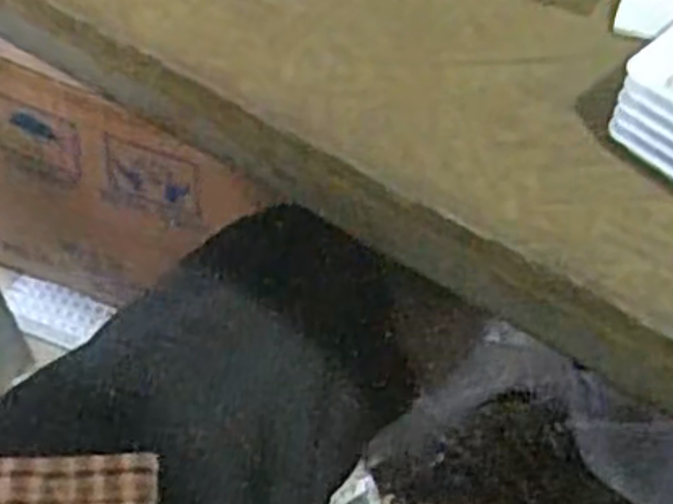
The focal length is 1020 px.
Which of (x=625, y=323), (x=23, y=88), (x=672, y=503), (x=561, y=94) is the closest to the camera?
(x=625, y=323)

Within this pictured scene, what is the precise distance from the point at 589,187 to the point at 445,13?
7.3cm

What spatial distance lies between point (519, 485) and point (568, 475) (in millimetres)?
43

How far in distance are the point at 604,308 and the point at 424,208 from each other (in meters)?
0.052

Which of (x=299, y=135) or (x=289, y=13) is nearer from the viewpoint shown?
(x=299, y=135)

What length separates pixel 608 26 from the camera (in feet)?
0.933

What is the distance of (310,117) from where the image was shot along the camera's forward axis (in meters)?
0.280

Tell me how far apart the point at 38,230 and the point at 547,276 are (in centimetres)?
78.9

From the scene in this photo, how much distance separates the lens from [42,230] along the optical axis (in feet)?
3.178

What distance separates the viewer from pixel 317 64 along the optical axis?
292 mm

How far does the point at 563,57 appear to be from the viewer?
0.281m

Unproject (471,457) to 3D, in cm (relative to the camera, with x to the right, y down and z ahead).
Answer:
(11.6, 17.8, 87.7)

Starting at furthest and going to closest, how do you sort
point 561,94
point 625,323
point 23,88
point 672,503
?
point 23,88 > point 672,503 > point 561,94 > point 625,323

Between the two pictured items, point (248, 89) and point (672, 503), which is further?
point (672, 503)

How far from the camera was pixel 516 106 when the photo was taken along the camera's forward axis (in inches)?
10.91

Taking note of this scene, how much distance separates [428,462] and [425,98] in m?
0.638

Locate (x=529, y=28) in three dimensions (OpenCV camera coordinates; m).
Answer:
(0.056, -0.065, 0.290)

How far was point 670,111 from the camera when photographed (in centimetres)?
24.1

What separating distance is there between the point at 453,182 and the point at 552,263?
0.115 ft

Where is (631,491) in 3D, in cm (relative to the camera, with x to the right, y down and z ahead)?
(21.5, 17.5, 73.0)

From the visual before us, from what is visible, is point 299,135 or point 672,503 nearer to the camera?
point 299,135

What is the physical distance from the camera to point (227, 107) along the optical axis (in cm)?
28.2

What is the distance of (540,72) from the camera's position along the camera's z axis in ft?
0.923
